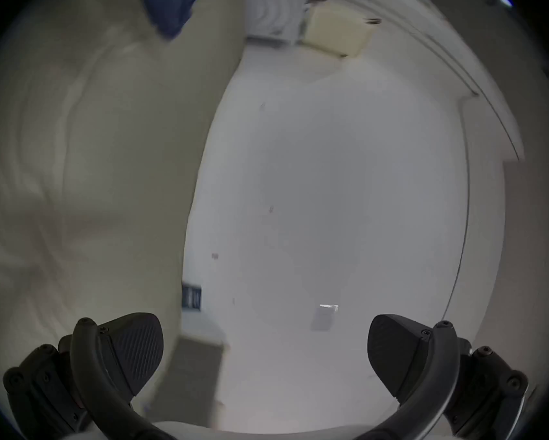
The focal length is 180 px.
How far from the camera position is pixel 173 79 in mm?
367

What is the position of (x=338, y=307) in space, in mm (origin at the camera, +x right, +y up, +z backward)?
(452, -607, -1146)

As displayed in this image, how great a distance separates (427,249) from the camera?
121.8cm

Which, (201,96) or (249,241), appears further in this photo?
(249,241)

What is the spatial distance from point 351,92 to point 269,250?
4.291ft

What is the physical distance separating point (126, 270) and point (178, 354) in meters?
0.701

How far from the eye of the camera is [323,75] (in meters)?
1.096

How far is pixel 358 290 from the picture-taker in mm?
1158

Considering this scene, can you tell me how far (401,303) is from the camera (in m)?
1.213

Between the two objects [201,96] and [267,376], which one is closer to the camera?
[201,96]

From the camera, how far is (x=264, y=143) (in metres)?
1.066

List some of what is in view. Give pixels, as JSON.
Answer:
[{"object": "shirt", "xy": [172, 0]}]

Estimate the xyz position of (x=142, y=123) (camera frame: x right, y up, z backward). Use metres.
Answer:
(-0.324, 0.245, -0.339)

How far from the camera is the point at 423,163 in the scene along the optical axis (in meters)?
1.183

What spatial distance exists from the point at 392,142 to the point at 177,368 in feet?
6.593

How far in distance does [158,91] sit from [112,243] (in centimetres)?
40.9

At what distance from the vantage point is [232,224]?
105.9 centimetres

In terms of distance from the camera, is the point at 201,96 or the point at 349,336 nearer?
the point at 201,96
